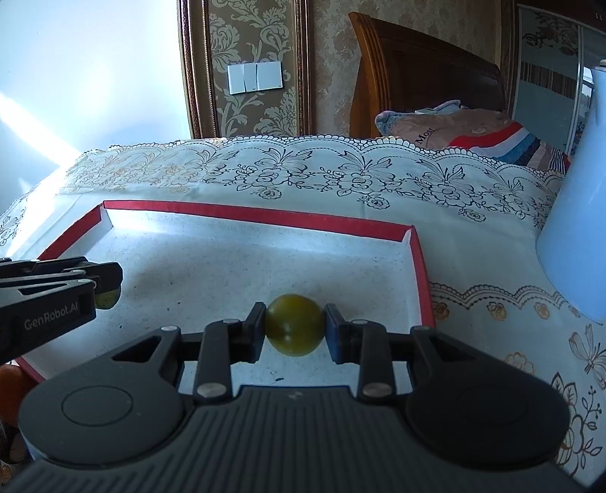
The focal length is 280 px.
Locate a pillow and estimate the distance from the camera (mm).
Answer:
(447, 125), 891 mm

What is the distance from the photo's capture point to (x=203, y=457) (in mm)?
36

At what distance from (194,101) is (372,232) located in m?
0.674

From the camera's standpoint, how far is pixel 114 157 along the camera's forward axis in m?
0.476

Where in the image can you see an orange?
[13,383]

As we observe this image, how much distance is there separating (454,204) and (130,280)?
352mm

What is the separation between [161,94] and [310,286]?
2.399 ft

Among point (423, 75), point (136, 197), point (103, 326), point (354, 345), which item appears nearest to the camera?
point (354, 345)

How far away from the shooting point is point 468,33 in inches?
47.49

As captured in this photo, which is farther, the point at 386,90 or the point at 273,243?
the point at 386,90

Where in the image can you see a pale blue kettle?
(575, 235)

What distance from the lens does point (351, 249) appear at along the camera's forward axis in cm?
22.3

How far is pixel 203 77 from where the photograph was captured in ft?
2.121

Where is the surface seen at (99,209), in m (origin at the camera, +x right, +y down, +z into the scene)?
(-0.213, -0.034, 0.254)

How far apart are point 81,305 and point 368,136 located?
108.7 cm

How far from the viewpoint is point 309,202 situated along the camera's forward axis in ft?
0.992

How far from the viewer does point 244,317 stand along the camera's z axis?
0.596ft

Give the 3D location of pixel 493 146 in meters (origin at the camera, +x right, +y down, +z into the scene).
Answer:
(0.827, -0.390, 0.916)

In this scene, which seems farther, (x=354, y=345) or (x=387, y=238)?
(x=387, y=238)

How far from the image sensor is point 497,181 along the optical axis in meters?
0.355

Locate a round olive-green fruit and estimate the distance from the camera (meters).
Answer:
[293, 330], 0.121 meters

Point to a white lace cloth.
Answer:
(341, 170)
